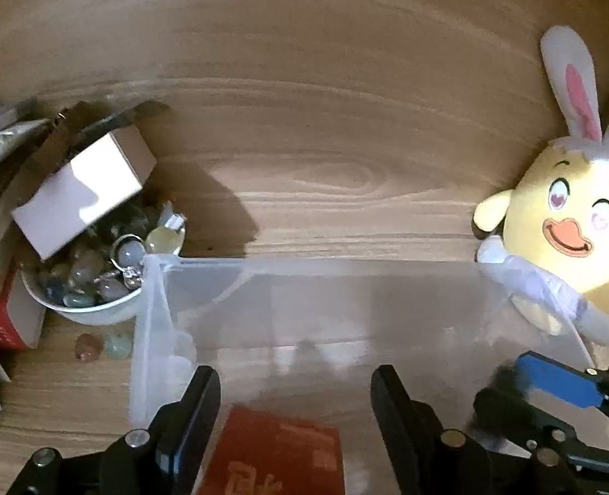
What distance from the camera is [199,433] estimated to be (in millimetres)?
81

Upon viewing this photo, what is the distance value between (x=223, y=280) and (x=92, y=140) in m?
0.097

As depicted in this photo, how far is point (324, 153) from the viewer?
24.5 centimetres

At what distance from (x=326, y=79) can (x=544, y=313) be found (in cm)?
22.9

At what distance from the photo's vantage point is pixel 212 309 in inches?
6.67

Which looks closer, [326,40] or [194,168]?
[326,40]

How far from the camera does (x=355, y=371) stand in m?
0.205

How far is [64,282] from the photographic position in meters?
0.146

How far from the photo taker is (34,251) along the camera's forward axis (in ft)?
0.482

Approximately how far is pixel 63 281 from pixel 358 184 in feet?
0.734

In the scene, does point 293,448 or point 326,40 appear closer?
point 293,448

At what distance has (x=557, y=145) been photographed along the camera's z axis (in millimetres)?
232

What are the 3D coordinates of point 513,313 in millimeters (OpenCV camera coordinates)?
(168, 48, 228)

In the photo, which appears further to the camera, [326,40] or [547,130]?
[547,130]

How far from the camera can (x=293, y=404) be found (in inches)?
7.08

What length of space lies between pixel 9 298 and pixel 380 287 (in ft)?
0.696

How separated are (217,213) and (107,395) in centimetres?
15.5

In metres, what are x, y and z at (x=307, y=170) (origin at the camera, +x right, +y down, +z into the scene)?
(0.002, -0.059, 0.251)

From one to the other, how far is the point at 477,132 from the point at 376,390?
0.248 m

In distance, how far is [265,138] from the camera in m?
0.225

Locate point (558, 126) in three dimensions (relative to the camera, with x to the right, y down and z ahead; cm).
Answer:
(26.0, -13.4, 25.8)

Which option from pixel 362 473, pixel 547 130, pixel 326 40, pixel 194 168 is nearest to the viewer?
pixel 362 473

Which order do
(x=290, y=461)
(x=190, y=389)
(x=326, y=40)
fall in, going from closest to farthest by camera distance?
(x=190, y=389) < (x=290, y=461) < (x=326, y=40)
